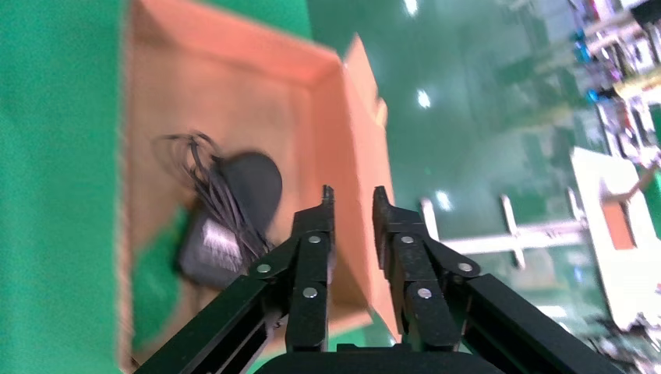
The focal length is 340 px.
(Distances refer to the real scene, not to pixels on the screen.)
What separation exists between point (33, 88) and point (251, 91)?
0.154 meters

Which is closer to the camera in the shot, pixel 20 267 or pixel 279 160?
pixel 20 267

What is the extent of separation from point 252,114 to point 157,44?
90mm

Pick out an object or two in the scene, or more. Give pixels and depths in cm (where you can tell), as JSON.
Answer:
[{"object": "mouse", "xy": [249, 187]}, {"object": "box floor", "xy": [235, 86], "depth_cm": 30.5}]

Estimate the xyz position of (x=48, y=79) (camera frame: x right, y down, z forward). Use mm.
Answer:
(-186, -73, 221)

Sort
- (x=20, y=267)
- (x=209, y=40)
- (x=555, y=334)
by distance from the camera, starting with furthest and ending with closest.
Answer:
(x=209, y=40) → (x=20, y=267) → (x=555, y=334)

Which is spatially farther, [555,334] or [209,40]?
[209,40]

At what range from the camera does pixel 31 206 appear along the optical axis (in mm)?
201

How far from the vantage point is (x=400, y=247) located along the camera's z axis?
0.347ft

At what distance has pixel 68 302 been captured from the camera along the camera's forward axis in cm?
20.2

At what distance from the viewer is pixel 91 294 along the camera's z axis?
0.688 feet

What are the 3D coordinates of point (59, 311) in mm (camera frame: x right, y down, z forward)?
(-161, 71, 199)

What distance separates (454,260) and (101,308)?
0.718 ft

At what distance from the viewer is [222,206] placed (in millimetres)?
247

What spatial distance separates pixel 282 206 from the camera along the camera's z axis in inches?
12.07

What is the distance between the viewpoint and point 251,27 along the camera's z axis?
0.912ft

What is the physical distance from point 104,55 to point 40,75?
0.043 metres

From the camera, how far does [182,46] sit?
0.918 feet
